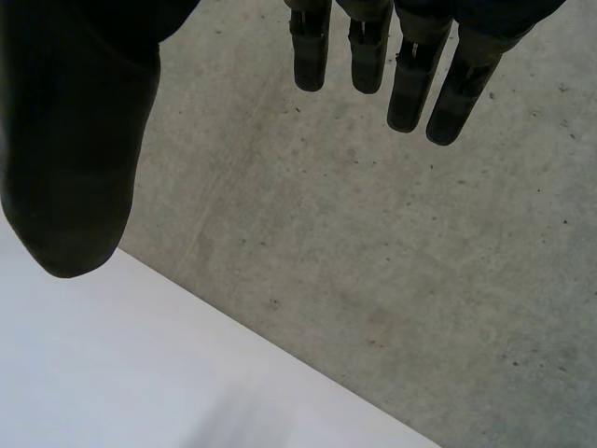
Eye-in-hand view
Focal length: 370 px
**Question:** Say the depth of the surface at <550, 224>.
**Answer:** It's about 61.7 centimetres away.

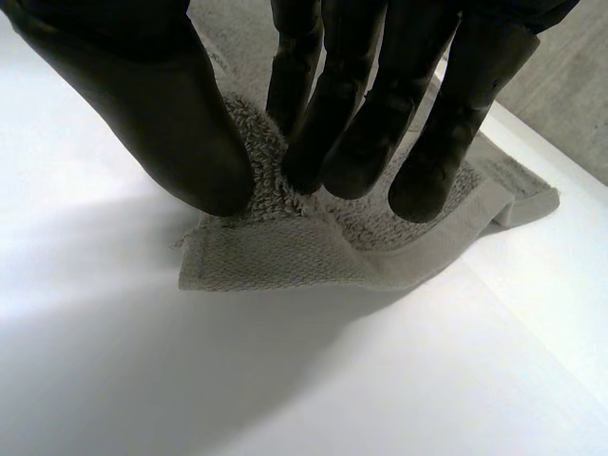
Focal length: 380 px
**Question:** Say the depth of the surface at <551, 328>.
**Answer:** It's about 19.3 centimetres away.

